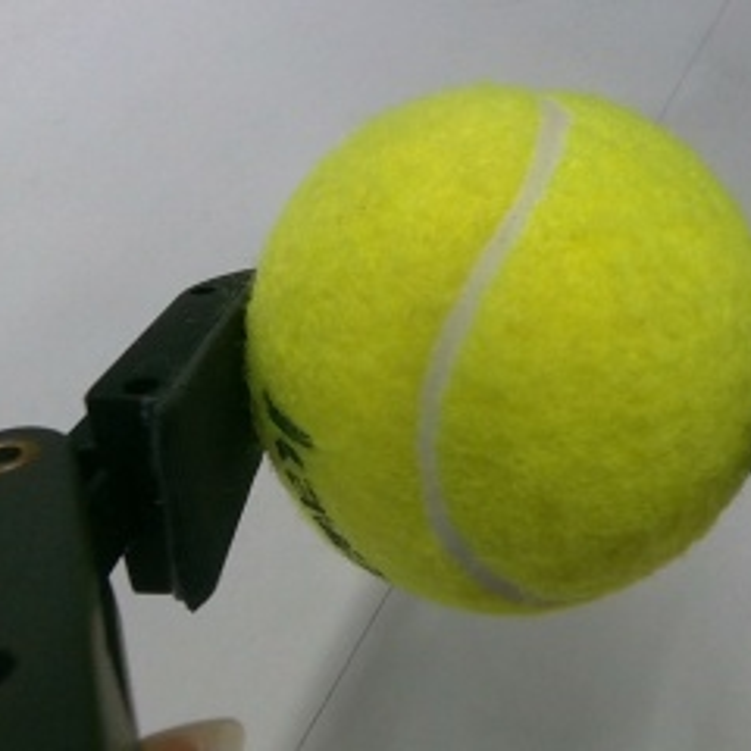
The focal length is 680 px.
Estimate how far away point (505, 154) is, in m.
0.061
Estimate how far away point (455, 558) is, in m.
0.066
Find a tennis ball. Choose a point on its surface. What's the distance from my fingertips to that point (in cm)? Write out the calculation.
Where the fingertips would meet: at (483, 346), depth ~ 10.8 cm
Tennis ball: at (514, 326), depth ~ 5.7 cm
Ahead = object depth - fingertip depth = 5.7 - 10.8 = -5.1 cm
Right of the fingertips ~ 0.0 cm
Down from the fingertips ~ 0.1 cm
Total distance = sqrt(ahead**2 + right**2 + down**2) = sqrt((-5.1)**2 + 0.0**2 + 0.1**2) = 5.1 cm
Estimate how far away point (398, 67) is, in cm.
26.1
